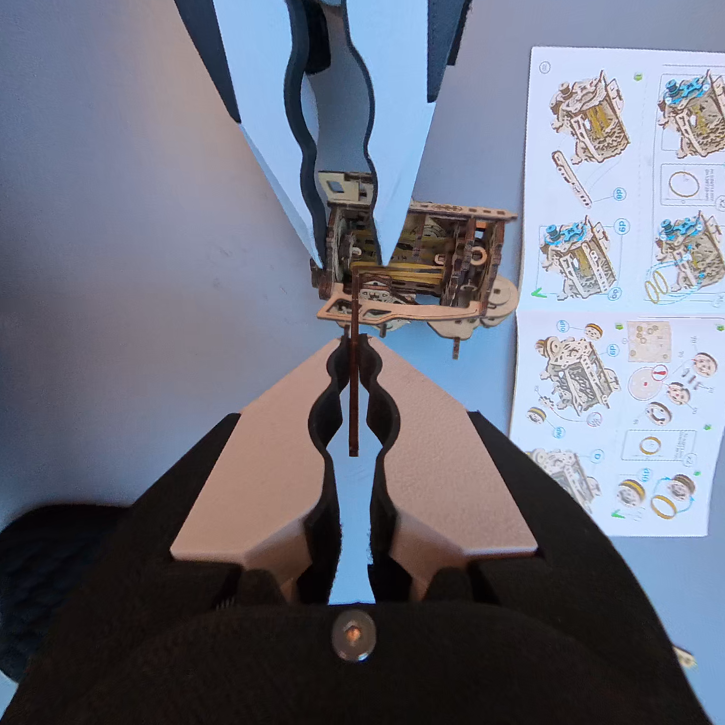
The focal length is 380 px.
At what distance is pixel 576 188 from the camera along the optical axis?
0.236m

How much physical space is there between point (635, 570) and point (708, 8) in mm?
356

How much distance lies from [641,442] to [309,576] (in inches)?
9.45

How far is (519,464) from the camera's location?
8.1cm

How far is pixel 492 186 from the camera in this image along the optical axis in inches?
9.30

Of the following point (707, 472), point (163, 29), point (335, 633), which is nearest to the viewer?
point (335, 633)

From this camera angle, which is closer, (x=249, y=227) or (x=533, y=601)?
(x=533, y=601)

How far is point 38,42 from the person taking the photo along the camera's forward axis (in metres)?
0.220

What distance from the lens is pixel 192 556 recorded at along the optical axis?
6.3 cm

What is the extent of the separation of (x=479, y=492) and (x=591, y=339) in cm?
21.3

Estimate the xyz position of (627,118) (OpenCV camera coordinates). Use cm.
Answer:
(16.0, -14.7, 23.4)

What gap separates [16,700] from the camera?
0.046 metres

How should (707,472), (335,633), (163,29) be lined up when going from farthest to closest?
(707,472) > (163,29) > (335,633)

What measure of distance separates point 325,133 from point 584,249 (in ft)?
0.569

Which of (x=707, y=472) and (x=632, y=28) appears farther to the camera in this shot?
(x=707, y=472)

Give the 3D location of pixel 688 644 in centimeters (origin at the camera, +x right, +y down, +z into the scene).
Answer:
(23.4, 20.4, 26.9)

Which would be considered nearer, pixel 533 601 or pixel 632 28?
pixel 533 601

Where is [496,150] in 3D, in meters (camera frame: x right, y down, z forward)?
(0.081, -0.128, 0.234)

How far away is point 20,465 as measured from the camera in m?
0.244

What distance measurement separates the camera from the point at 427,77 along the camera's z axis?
0.127 m

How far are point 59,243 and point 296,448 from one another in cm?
24.4

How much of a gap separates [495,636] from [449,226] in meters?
0.165

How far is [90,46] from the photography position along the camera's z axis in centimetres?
22.1
